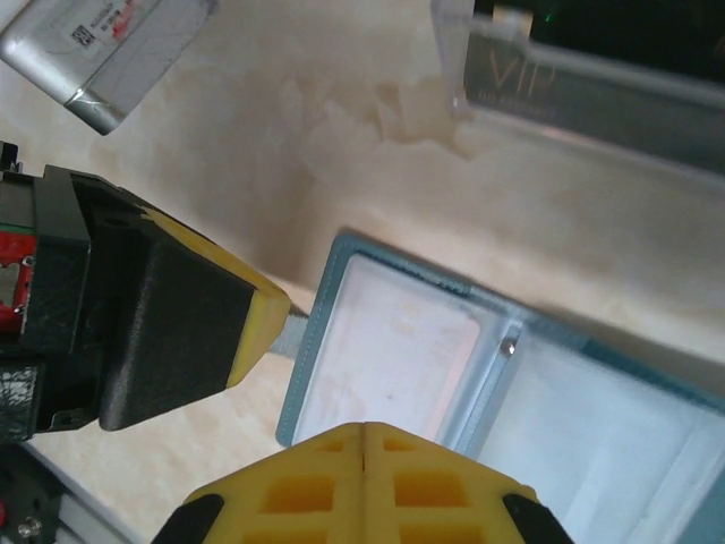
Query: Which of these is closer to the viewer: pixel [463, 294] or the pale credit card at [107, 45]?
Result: The pale credit card at [107, 45]
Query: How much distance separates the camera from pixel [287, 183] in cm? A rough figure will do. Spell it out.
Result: Nineteen centimetres
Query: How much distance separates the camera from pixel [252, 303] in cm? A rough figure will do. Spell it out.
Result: Fourteen centimetres
